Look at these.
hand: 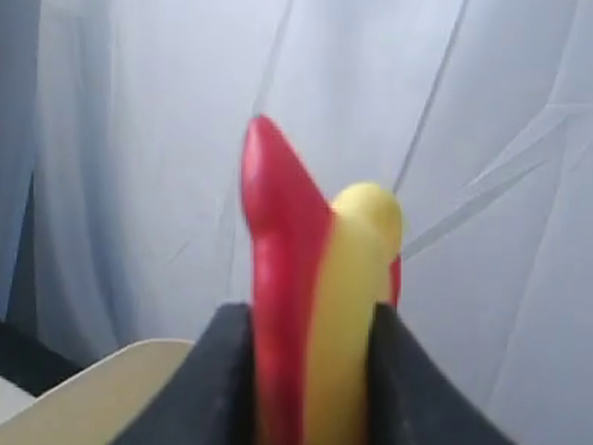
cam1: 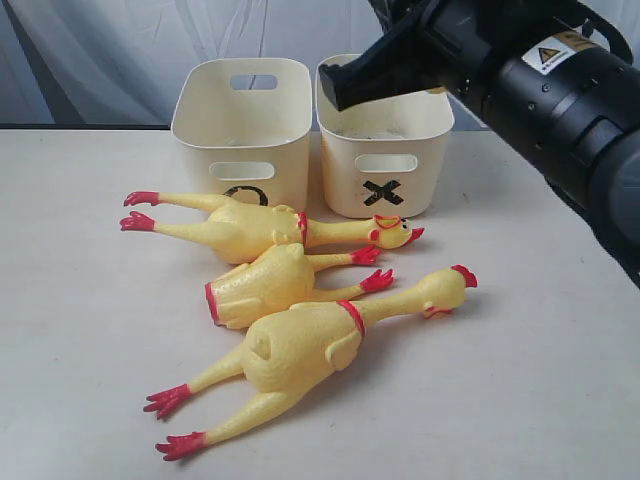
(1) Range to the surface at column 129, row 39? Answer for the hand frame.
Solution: Approximately 85.3 centimetres.
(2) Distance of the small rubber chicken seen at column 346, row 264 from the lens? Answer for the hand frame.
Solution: Approximately 10.6 centimetres.
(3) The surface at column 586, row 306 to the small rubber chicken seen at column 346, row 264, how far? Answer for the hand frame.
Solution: Approximately 57.7 centimetres.
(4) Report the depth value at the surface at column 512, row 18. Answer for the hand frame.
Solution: Approximately 62.4 centimetres.
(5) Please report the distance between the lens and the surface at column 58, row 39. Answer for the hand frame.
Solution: Approximately 94.7 centimetres.
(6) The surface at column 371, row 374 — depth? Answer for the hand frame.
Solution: Approximately 9.9 centimetres.
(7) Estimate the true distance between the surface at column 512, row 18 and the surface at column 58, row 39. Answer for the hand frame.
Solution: Approximately 59.1 centimetres.
